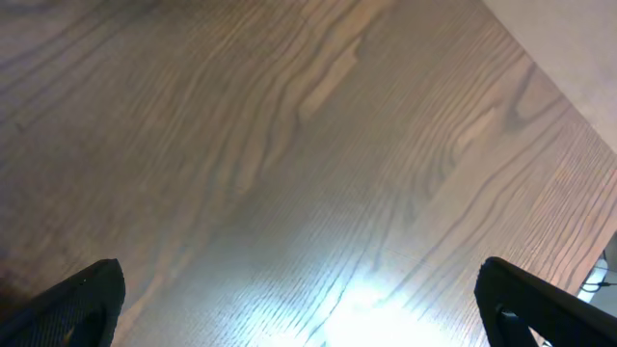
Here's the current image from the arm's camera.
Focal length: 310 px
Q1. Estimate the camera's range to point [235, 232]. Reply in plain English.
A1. Point [235, 232] is at a depth of 34.0 cm.

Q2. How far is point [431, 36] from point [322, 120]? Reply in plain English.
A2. From point [431, 36] to point [322, 120] it is 17.7 cm.

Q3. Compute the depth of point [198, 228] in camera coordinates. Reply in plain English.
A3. The z-distance from the camera to point [198, 228] is 33.2 cm.

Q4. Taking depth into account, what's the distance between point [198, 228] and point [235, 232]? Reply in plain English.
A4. In the real scene, point [198, 228] and point [235, 232] are separated by 3.9 cm, point to point.

